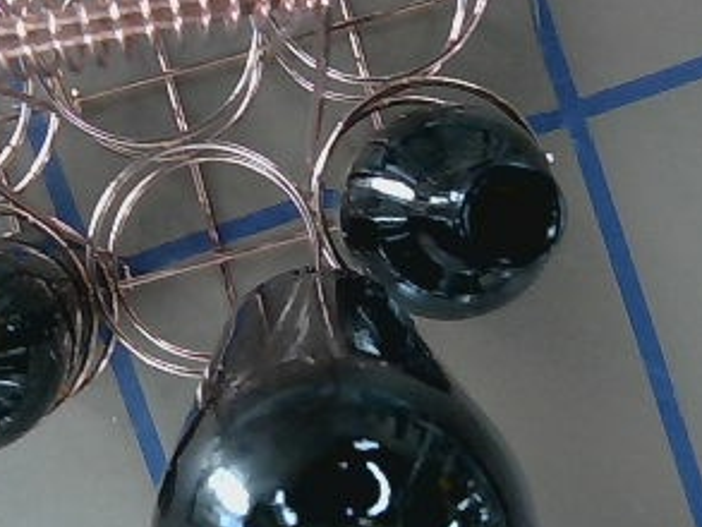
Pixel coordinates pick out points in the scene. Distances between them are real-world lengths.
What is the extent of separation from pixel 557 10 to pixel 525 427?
195mm

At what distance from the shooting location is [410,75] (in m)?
0.51

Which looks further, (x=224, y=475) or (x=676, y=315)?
(x=676, y=315)

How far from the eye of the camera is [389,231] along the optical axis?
0.36 m

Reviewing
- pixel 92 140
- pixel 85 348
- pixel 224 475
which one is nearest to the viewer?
pixel 224 475

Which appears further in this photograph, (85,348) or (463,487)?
(85,348)

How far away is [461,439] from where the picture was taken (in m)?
0.20

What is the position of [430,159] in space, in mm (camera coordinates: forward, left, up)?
(352, -24, 32)

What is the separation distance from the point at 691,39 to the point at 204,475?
0.41 meters

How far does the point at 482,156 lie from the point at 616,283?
0.21 meters

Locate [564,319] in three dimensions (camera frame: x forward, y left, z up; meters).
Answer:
(0.532, -0.100, -0.027)

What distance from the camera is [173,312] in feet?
1.70

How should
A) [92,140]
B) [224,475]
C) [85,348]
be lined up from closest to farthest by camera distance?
[224,475] → [85,348] → [92,140]

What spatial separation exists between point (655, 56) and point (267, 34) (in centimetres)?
18.1

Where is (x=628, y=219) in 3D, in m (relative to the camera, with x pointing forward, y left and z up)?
(0.534, -0.130, 0.020)

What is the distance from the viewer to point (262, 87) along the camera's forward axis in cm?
52.2

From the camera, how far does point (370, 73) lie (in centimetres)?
52.4

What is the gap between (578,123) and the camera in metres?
0.53

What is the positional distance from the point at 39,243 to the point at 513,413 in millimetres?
243

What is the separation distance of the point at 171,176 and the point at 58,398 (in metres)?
0.17

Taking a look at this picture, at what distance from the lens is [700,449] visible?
53.7 cm

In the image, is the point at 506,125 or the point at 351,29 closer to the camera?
the point at 506,125

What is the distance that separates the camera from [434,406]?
8.01 inches
